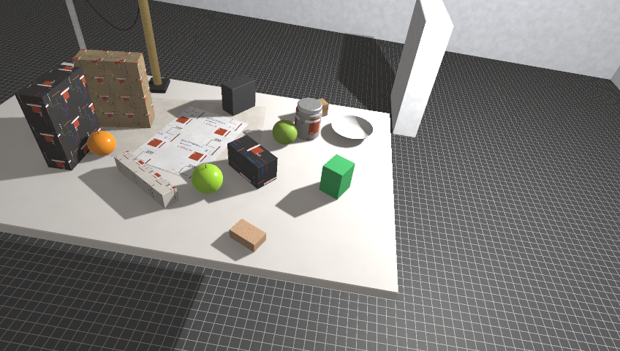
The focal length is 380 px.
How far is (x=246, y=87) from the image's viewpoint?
3.938 feet

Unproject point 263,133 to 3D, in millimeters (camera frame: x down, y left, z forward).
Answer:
(-129, 143, 1166)

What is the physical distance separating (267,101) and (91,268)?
1.08 meters

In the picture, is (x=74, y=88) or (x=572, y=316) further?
(x=572, y=316)

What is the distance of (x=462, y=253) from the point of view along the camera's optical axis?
1907mm

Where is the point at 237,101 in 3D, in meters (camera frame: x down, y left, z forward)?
(-0.234, 0.230, 1.198)

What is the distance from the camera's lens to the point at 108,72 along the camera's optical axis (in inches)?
39.52

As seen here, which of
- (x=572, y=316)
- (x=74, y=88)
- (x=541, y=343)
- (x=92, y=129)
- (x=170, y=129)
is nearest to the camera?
(x=74, y=88)

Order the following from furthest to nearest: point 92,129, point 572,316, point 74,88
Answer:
point 572,316
point 92,129
point 74,88

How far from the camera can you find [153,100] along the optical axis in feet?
4.08

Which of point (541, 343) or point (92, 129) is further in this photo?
point (541, 343)

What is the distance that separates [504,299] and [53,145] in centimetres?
182.7

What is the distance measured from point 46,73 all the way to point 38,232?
1.237 feet

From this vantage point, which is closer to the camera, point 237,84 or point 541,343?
point 237,84

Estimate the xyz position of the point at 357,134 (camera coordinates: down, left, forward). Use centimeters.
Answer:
(-12.9, -15.2, 120.4)

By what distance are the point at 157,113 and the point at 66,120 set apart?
30.2cm

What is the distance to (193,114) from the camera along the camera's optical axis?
47.41 inches

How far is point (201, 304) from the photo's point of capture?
1.56 m

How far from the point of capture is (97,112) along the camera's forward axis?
42.42 inches

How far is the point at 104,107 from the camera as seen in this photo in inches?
42.08

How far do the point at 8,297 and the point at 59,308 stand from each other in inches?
8.47

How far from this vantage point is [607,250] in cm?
202.3

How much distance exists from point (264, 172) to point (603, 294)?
71.81 inches
